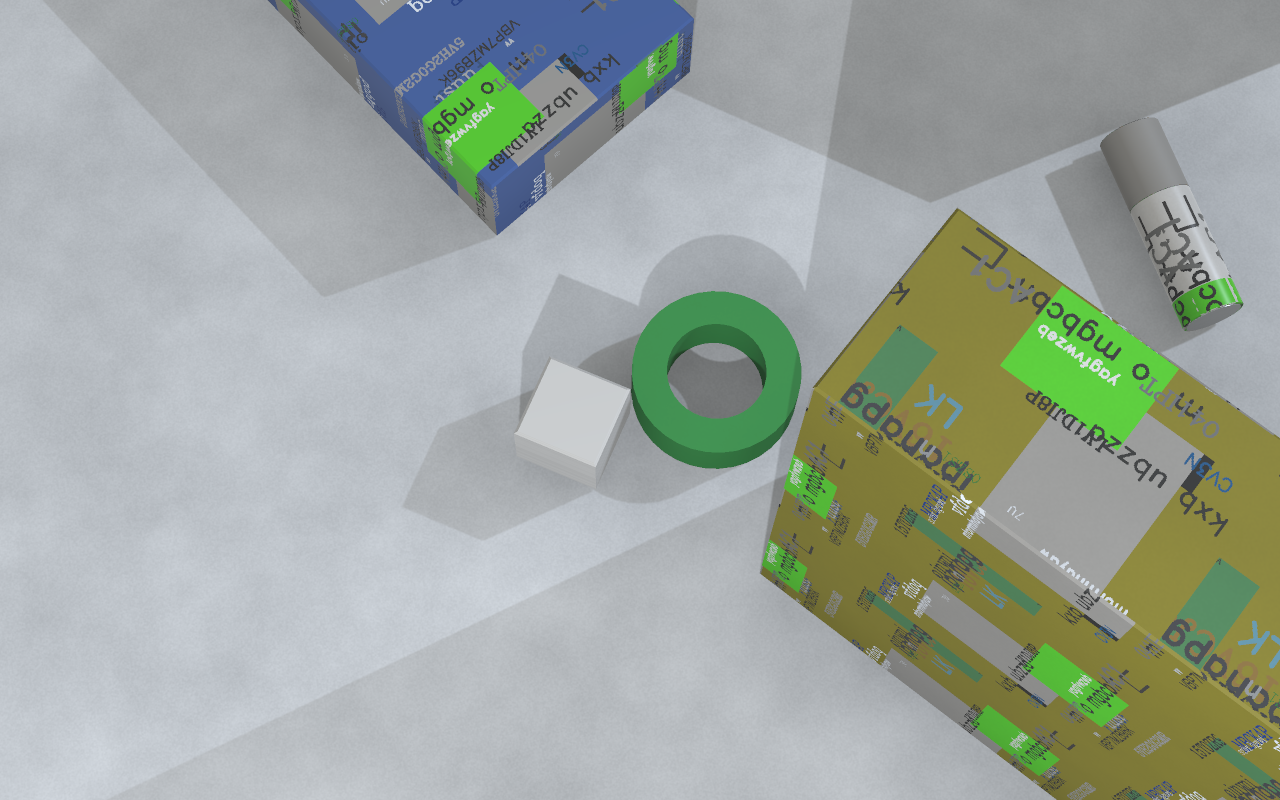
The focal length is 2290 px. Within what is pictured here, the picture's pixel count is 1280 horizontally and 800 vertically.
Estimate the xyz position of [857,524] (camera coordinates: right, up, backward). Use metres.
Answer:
(0.058, -0.033, -0.615)

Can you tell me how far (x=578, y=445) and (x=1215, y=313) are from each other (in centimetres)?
21.3

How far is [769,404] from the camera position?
732 millimetres

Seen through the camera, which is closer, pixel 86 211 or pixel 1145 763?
pixel 1145 763

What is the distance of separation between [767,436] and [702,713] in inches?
3.54

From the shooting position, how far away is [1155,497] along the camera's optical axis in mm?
540

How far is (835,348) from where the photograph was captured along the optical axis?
0.758 m

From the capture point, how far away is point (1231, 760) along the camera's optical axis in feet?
1.850

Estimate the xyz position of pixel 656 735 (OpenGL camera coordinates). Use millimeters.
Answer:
(5, -105, -719)

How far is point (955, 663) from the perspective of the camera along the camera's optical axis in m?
0.663

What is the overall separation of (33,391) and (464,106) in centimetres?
16.9

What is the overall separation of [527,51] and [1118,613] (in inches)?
11.99

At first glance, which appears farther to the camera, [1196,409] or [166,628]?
[166,628]

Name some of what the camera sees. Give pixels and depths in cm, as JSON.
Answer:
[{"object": "cube", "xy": [572, 422], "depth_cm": 72.0}]

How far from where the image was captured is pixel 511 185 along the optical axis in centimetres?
74.0

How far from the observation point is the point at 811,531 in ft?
2.138

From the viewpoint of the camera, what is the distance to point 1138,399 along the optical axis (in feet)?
1.795

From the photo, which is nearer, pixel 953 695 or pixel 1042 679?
pixel 1042 679
